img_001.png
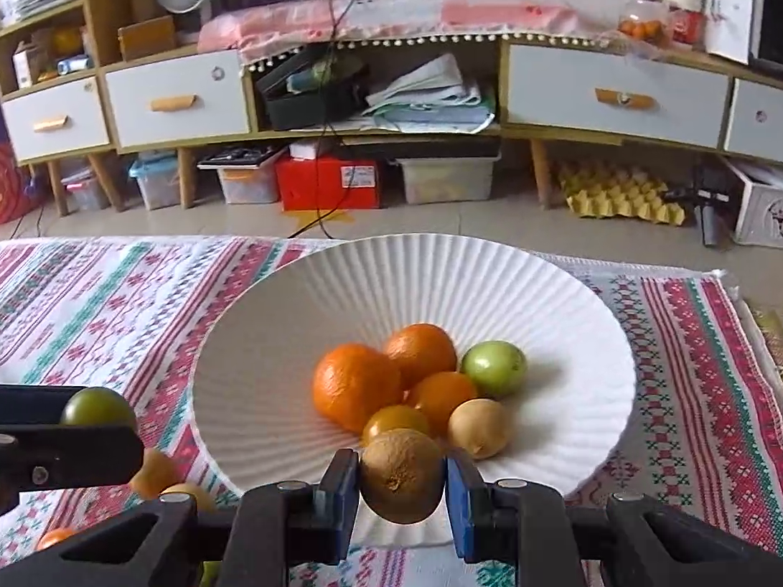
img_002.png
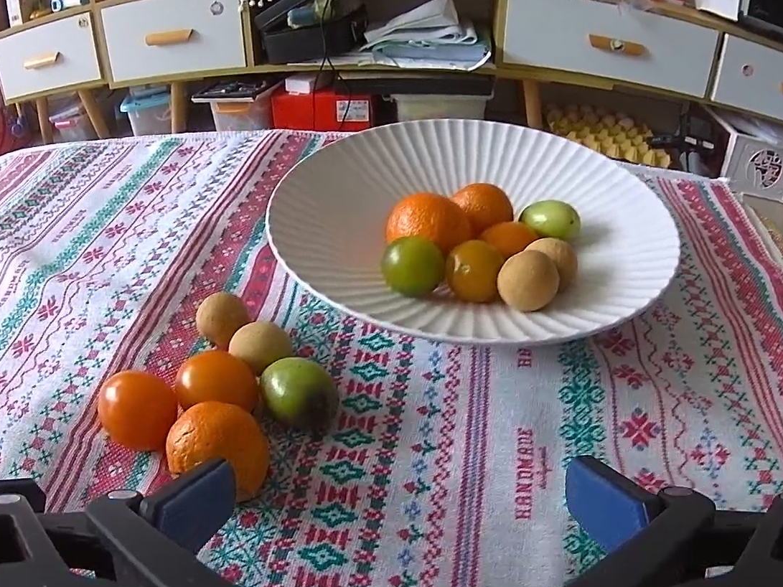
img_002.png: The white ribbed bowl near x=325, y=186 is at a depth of 29.5 cm.
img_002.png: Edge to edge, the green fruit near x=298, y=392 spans 3.2 cm.
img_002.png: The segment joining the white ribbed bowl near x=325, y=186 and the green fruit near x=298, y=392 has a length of 14.2 cm.
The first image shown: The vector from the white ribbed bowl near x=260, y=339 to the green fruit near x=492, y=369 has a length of 12.4 cm.
